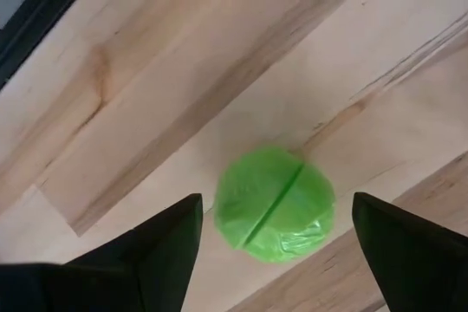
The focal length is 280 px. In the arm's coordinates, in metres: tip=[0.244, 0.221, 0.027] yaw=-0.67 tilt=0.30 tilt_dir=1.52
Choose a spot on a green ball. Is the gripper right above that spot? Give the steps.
Green ball: at (275, 199)
Where the gripper would land: (282, 200)
Gap right in the image ≈ -0.003 m
Gap up in the image ≈ 0.000 m
Image right, in the arm's axes = (cos(yaw), sin(yaw)) = (cos(-0.67), sin(-0.67)) = (0.784, -0.621)
Image up, in the arm's axes = (-sin(yaw), cos(yaw)) = (0.621, 0.784)
Move = gap right * image right + gap up * image up = -0.003 * (0.784, -0.621) + 0.000 * (0.621, 0.784) = (-0.002, 0.002) m
New position = tip + move = (0.244, 0.221) + (-0.002, 0.002) = (0.242, 0.223) m
Length of the move = sqrt((-0.002)^2 + 0.002^2) = 0.003 m
Lined up (within 0.02 m)? 0.003 < 0.02, so yes
